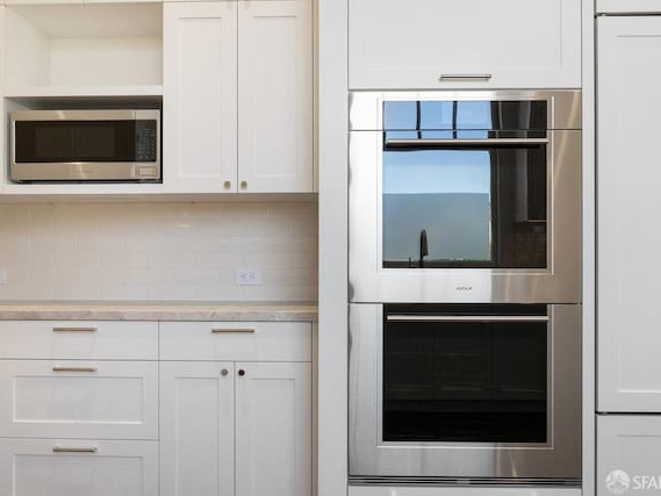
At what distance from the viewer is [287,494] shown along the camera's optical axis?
7.10 feet

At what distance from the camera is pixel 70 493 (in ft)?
7.23

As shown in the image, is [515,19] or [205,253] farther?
[205,253]

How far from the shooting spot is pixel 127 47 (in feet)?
8.87

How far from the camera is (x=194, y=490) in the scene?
217cm

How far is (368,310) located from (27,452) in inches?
57.5

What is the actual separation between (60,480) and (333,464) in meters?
1.11

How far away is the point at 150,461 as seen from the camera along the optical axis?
85.6 inches

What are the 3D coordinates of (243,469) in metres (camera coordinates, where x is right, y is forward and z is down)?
(-0.34, 2.16, 0.85)

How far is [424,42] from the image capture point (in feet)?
6.38

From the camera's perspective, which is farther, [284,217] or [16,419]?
[284,217]

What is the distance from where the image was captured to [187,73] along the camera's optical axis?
2.32 meters

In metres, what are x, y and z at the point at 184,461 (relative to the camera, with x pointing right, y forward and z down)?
(-0.57, 2.17, 0.83)

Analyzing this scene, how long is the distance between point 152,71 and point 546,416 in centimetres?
227

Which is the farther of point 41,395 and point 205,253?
point 205,253

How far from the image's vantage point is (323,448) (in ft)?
6.45

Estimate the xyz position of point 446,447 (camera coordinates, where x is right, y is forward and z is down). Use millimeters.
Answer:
(407, 1968, 701)

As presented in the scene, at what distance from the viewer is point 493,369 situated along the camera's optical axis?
1.97 m

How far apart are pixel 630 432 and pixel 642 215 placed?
0.75m

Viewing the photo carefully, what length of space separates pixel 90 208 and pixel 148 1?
1.01 metres

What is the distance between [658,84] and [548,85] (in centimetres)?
36
